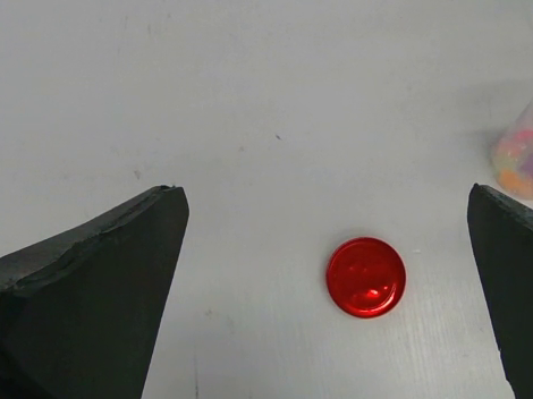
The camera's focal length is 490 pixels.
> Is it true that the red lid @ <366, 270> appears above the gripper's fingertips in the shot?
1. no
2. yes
1
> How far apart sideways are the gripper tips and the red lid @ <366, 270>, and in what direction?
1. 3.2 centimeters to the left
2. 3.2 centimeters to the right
2
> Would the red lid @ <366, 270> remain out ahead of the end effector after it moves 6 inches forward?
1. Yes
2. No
2
